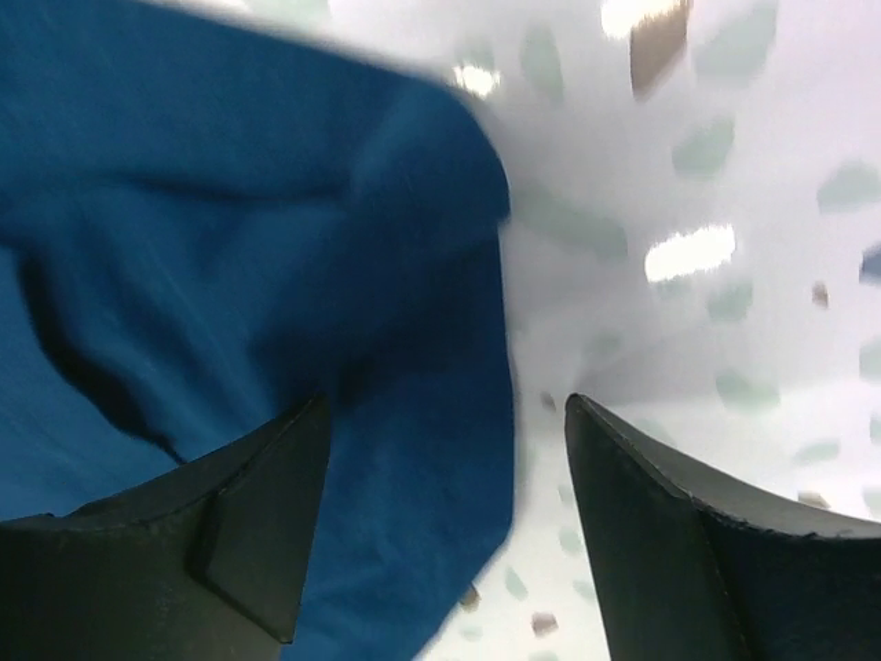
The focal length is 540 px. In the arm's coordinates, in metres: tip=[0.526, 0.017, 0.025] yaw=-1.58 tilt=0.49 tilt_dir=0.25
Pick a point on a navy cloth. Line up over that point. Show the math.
Navy cloth: pixel (249, 221)
Where the gripper would land: (449, 393)
Offset right in the picture ≈ -0.049 m
Offset up in the picture ≈ 0.050 m
Picture right, in the arm's axes = (cos(yaw), sin(yaw)) = (cos(-1.58), sin(-1.58)) = (-0.009, -1.000)
Picture up, in the arm's axes = (-sin(yaw), cos(yaw)) = (1.000, -0.009)
Move = offset right * picture right + offset up * picture up = -0.049 * (-0.009, -1.000) + 0.050 * (1.000, -0.009) = (0.050, 0.049) m
New position = tip + move = (0.526, 0.017) + (0.050, 0.049) = (0.576, 0.066) m
Length of the move = sqrt(0.050^2 + 0.049^2) = 0.070 m
Lined up to begin with (within 0.02 m)? 0.070 >= 0.02, so no
